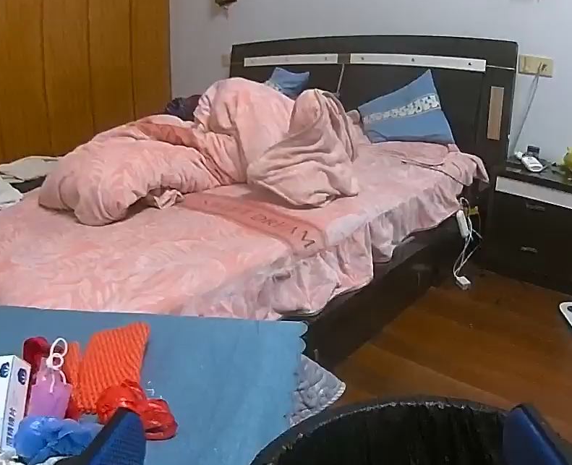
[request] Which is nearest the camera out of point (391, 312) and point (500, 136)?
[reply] Point (391, 312)
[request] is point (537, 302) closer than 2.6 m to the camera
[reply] Yes
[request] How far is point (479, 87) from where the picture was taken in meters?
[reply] 1.93 m
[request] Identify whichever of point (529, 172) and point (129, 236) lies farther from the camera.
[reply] Point (529, 172)
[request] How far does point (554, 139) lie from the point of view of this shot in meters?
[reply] 1.79 m
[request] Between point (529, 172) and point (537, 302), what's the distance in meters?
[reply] 0.54 m
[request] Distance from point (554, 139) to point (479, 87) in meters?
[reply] 0.44 m
